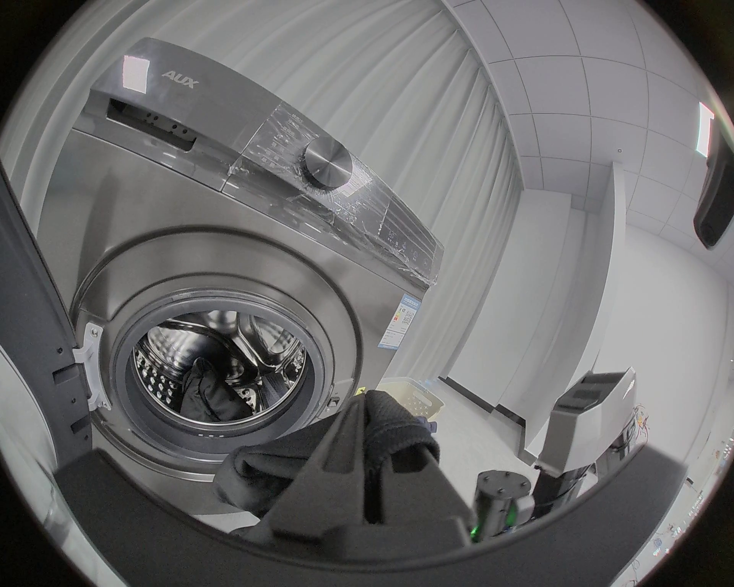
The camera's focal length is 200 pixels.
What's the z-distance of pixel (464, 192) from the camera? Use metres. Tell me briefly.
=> In camera coordinates, pixel (464, 192) has a depth of 1.26 metres.
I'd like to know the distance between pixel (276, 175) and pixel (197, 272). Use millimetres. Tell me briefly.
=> Straight-line distance, pixel (276, 175) to pixel (197, 272): 128 millimetres.
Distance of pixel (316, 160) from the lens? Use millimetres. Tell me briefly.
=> The estimated depth of pixel (316, 160) from the camera is 177 millimetres.
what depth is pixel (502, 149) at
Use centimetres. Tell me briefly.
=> Pixel (502, 149) is at a depth of 146 centimetres.
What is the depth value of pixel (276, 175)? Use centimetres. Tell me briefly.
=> Pixel (276, 175) is at a depth of 17 centimetres.
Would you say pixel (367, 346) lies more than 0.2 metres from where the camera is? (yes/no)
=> Yes
